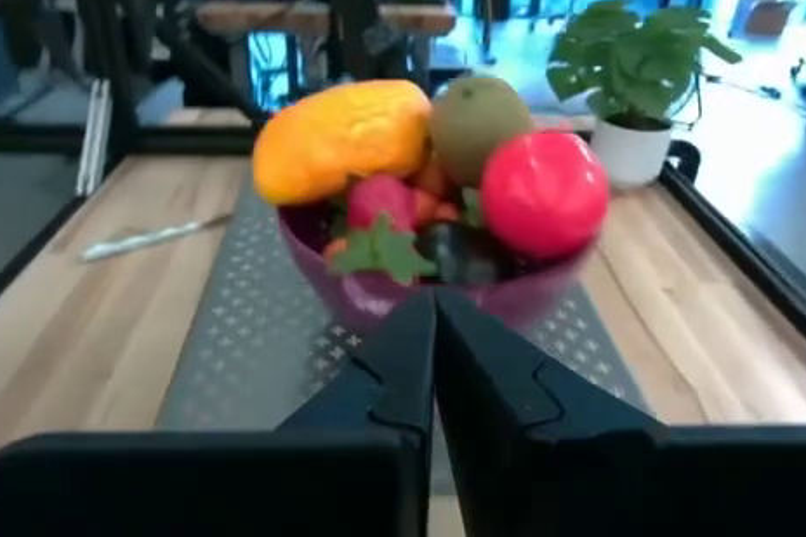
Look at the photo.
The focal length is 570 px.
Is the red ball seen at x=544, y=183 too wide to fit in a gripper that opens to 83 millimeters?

no

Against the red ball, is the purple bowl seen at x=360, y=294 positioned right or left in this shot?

left

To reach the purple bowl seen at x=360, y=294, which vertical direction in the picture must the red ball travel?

down

